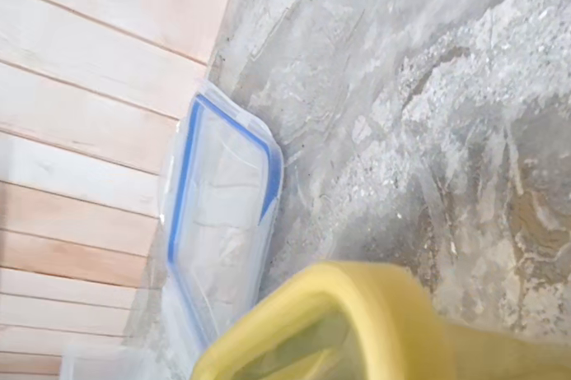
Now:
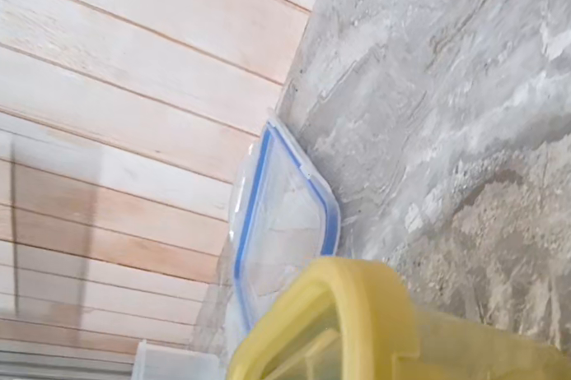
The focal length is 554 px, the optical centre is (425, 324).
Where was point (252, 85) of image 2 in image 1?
[175, 65]
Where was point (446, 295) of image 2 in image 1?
[402, 186]
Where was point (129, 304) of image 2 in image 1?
[49, 318]
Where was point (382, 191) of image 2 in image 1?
[326, 117]
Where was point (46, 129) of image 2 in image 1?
out of view
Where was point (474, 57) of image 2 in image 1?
out of view
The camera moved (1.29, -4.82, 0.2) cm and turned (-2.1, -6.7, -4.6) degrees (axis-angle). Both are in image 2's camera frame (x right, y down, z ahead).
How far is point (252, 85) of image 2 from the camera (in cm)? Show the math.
Match in image 1: (175, 65)
Lens distortion: small, but non-square pixels can throw off triangulation
Depth ≈ 55.2 cm
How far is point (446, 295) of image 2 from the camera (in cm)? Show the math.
Match in image 1: (402, 186)
Lens distortion: small, but non-square pixels can throw off triangulation
Depth ≈ 21.6 cm
